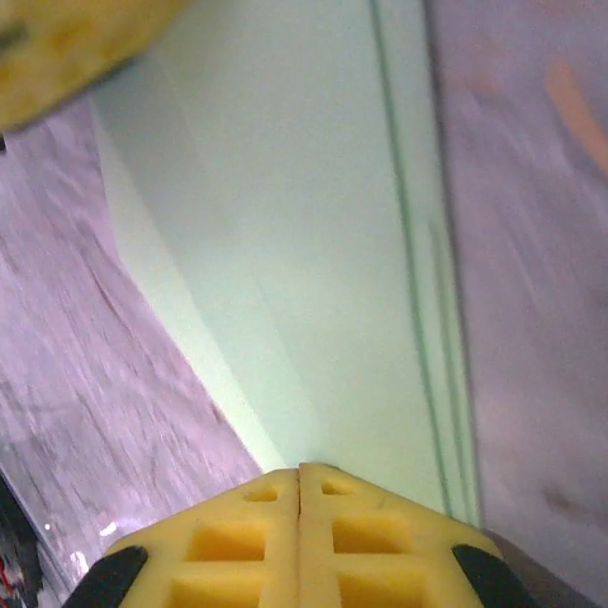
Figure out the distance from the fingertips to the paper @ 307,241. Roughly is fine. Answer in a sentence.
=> The paper @ 307,241 sits 0.05 m from the gripper's fingertips.
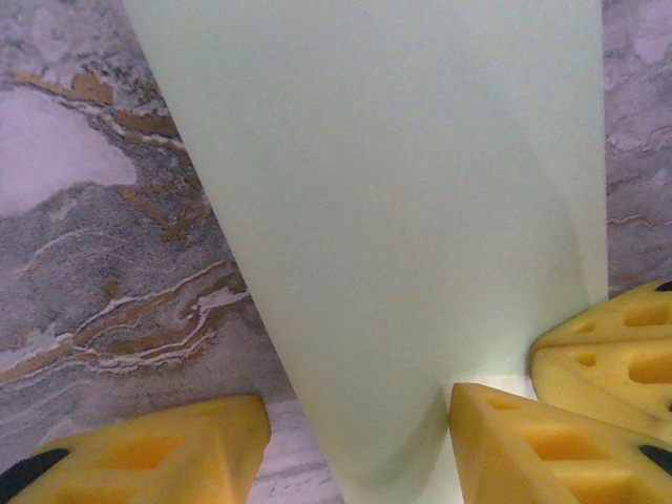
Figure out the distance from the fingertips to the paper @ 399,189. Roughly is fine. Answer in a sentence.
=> The paper @ 399,189 sits 0.05 m from the gripper's fingertips.
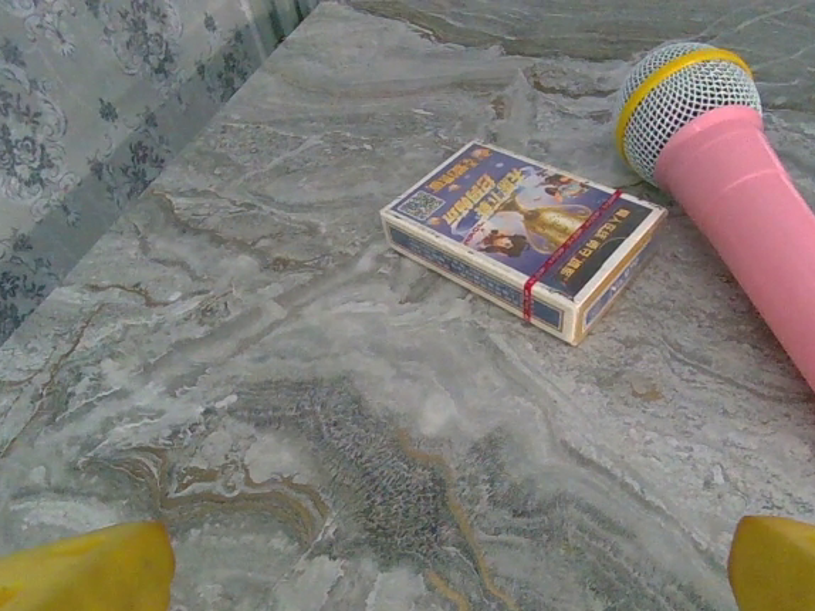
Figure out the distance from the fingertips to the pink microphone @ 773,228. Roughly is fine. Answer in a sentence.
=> The pink microphone @ 773,228 sits 0.14 m from the gripper's fingertips.
